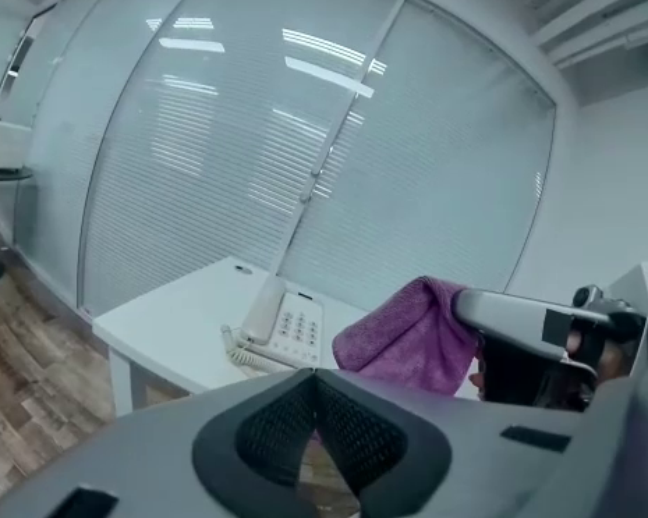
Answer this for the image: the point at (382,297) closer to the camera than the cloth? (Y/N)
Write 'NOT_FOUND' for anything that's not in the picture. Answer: N
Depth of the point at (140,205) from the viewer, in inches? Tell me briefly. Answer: The camera is separated from the point at (140,205) by 30.1 inches.
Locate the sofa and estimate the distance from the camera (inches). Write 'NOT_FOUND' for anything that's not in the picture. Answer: NOT_FOUND
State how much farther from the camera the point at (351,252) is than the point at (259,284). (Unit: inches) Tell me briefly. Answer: Relative to the point at (259,284), the point at (351,252) is further back by 7.4 inches.
